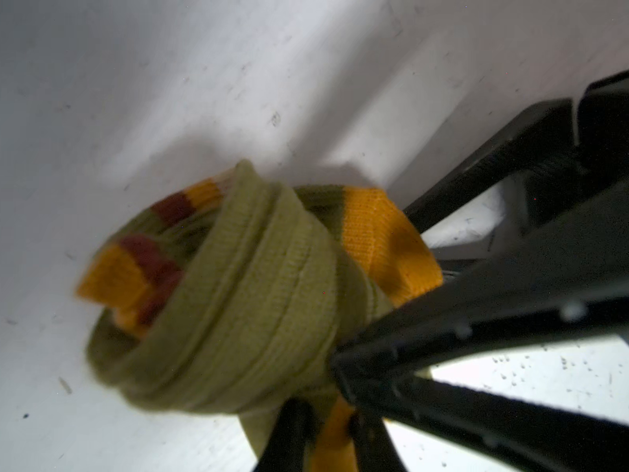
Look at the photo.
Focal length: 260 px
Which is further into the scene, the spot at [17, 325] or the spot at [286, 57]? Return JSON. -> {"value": "spot at [17, 325]"}
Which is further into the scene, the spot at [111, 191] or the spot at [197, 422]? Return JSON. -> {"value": "spot at [197, 422]"}
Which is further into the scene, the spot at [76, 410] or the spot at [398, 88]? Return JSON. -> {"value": "spot at [76, 410]"}
